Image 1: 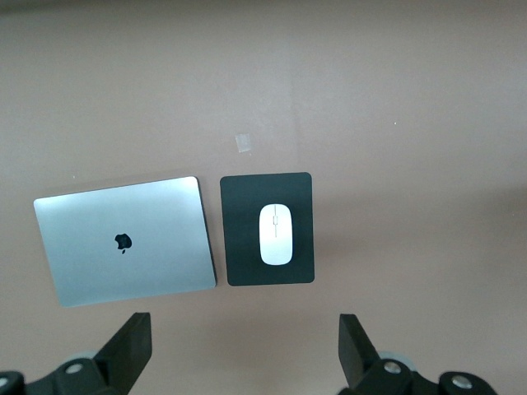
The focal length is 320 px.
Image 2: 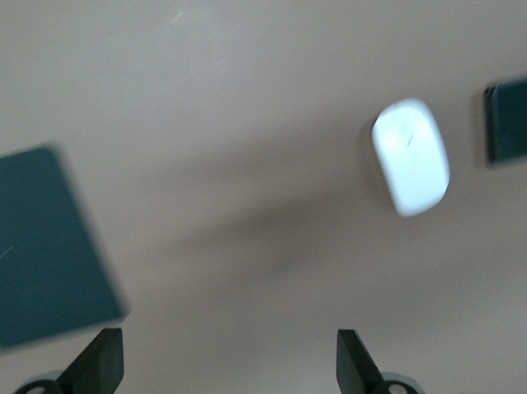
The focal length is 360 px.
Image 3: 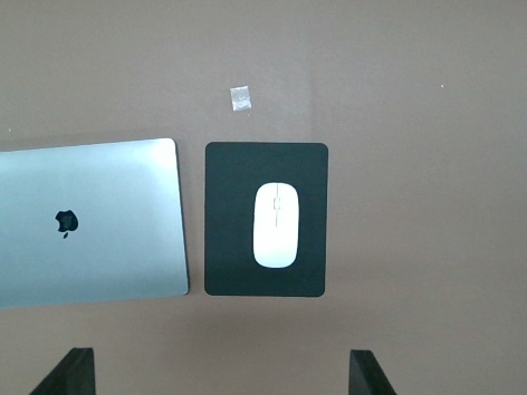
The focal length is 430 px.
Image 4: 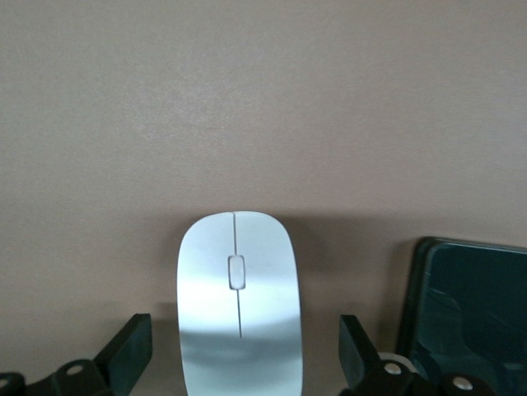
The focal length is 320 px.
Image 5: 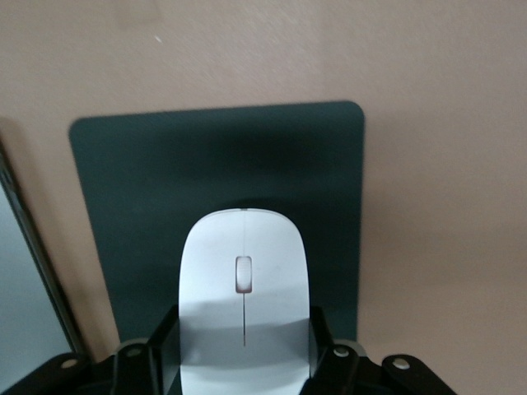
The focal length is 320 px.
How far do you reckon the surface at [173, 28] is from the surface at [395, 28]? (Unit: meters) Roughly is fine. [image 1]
0.37 meters
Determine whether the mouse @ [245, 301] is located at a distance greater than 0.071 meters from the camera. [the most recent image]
Yes
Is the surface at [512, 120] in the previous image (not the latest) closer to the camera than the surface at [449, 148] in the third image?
Yes
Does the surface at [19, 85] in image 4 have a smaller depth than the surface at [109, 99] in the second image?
Yes
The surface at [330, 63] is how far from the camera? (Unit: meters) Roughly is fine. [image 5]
0.16 meters
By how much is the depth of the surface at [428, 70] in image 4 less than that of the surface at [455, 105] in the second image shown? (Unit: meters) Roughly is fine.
0.21 meters
